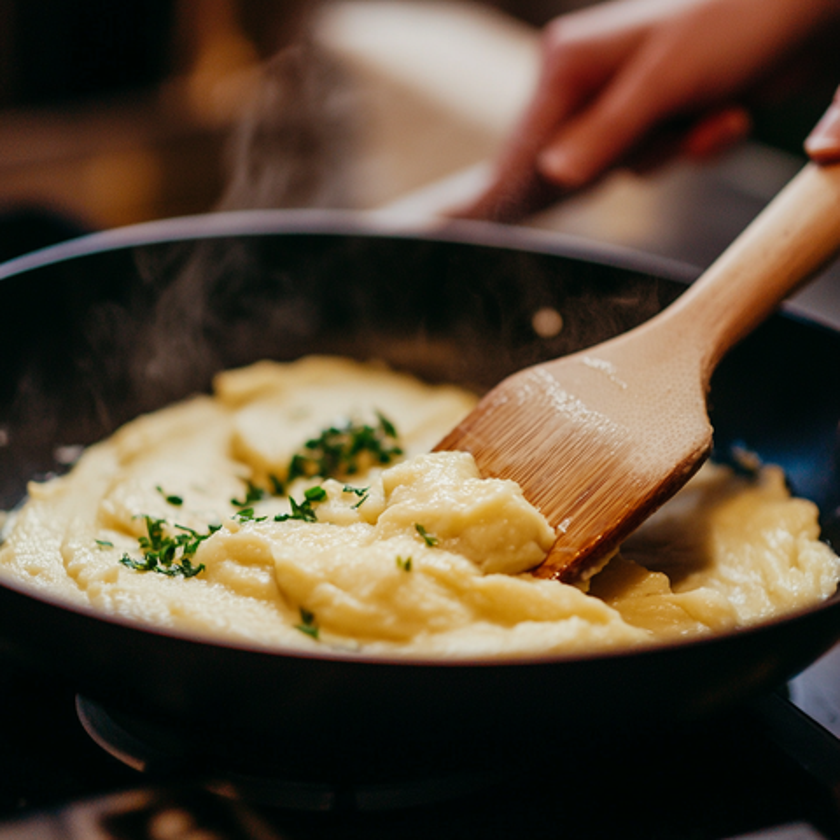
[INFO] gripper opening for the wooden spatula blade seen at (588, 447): 7.5 cm
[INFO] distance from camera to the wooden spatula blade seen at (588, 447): 34.9 cm
